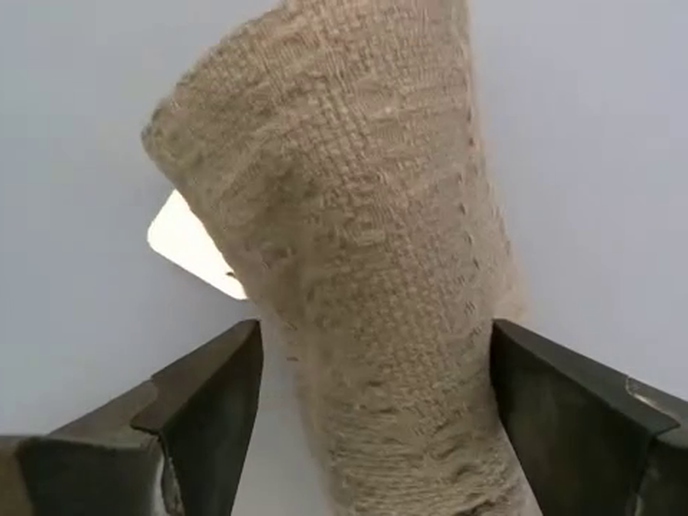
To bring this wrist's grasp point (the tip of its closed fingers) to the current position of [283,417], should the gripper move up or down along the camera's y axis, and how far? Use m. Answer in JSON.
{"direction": "down", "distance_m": 0.031}

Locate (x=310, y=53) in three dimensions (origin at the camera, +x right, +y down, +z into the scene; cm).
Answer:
(-0.6, -3.4, 7.7)

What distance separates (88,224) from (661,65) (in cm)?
18.2

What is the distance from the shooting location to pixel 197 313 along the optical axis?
141mm

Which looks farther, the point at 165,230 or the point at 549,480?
the point at 165,230

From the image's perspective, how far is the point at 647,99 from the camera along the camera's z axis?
0.484ft

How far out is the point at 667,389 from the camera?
160 millimetres

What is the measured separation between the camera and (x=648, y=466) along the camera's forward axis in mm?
60

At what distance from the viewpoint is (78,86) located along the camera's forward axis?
130 millimetres

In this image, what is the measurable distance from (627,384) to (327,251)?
53 mm

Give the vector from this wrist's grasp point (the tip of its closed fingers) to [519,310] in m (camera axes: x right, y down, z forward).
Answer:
(0.046, -0.004, 0.031)

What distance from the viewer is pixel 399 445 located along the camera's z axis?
3.67 inches

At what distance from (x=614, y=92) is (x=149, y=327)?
0.161 metres

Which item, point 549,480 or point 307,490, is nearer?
point 549,480

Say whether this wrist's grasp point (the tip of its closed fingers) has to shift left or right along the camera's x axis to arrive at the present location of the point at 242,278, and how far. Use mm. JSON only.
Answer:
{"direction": "left", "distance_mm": 28}

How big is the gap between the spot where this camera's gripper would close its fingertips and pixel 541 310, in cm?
7.1

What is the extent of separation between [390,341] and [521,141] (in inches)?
3.53

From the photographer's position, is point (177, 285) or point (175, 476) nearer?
point (175, 476)

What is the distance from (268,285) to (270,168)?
25 millimetres

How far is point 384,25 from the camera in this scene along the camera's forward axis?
0.256ft

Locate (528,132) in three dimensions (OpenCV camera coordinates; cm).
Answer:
(5.7, -3.9, 14.5)

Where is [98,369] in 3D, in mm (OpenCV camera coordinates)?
(-76, 34, 140)

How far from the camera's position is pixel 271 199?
85 mm

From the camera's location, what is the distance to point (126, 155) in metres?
0.133

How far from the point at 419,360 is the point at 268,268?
0.112ft
